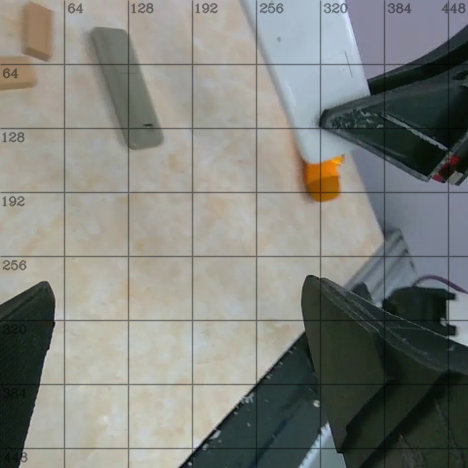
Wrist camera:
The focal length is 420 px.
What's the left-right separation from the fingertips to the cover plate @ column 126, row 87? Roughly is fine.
In the left-right direction, the cover plate @ column 126, row 87 is displaced from the claw by 6 centimetres to the left.
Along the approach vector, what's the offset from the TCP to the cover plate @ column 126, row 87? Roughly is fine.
The remaining forward travel before the fingers are even with the cover plate @ column 126, row 87 is 31 centimetres.
